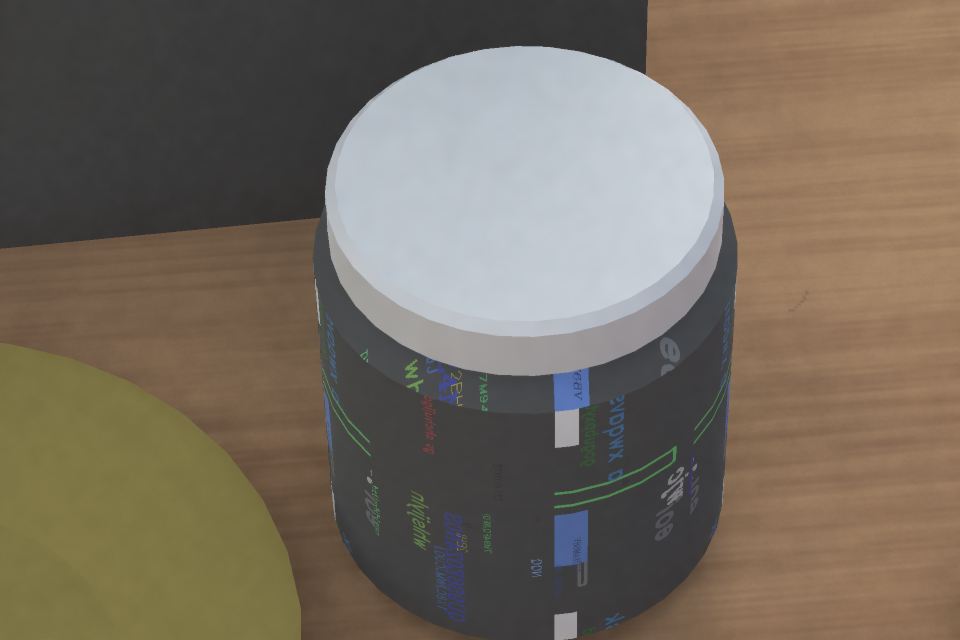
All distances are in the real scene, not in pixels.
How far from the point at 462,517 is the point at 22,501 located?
0.348 feet

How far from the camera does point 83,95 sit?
720mm

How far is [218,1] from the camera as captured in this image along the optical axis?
2.311 feet

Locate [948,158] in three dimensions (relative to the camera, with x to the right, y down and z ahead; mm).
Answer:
(108, -37, 767)

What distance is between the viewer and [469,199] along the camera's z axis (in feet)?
2.054

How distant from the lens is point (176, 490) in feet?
2.258

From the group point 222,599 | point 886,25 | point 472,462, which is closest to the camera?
point 472,462

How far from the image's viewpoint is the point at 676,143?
24.99 inches

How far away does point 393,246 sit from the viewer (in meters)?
0.618

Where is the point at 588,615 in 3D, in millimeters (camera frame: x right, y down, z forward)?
(22, 59, 668)

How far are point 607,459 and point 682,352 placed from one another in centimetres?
2.6

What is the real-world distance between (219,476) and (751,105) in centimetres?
17.1

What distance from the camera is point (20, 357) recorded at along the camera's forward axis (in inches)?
27.88

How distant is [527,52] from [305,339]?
111 millimetres

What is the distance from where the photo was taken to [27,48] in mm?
708

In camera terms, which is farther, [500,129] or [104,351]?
[104,351]

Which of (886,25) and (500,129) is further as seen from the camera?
(886,25)
